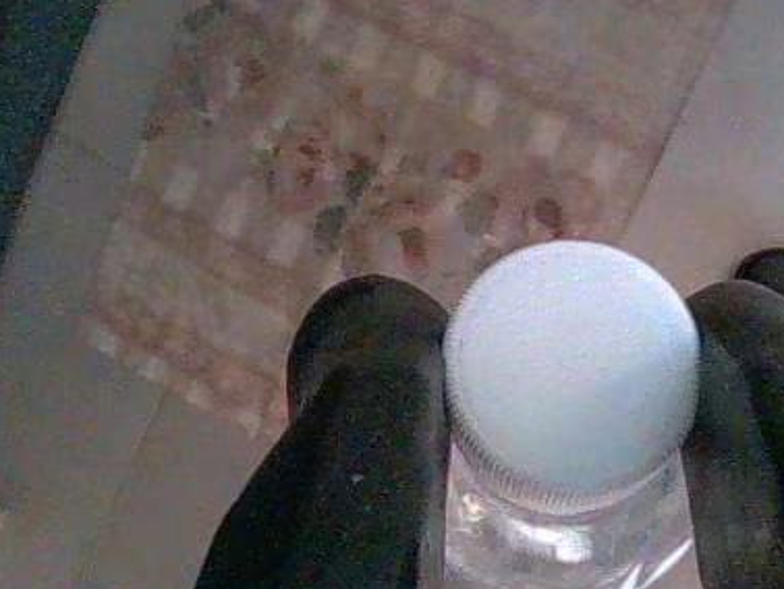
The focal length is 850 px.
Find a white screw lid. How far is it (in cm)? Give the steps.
Position in the image: (571, 343)
Endpoints: (571, 241), (571, 511)
Apparent size = 511 - 241 = 270 px
True size ≈ 2.9 cm
Depth = focal length · true size / apparent size = 850 · 2.9 / 270 = 9.1 cm
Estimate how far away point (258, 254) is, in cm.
71.5
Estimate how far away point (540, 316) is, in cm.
9.0
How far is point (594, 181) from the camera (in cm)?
65.7
